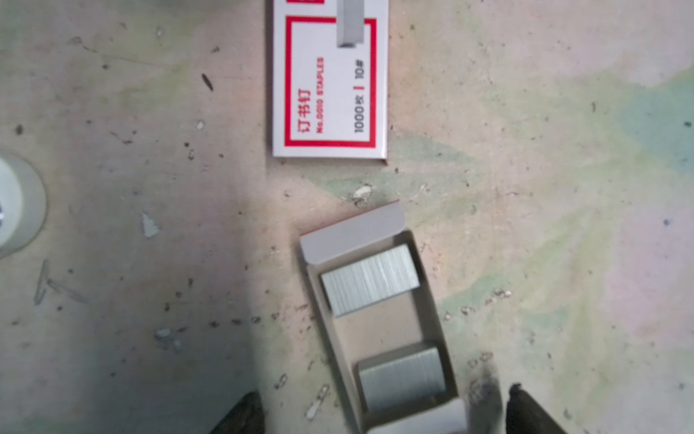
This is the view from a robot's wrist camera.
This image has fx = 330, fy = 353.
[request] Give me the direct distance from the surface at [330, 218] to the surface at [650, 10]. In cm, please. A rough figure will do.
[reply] 12 centimetres
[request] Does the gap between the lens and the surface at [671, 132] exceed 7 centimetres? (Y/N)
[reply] Y
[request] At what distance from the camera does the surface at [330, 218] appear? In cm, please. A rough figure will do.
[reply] 10 centimetres
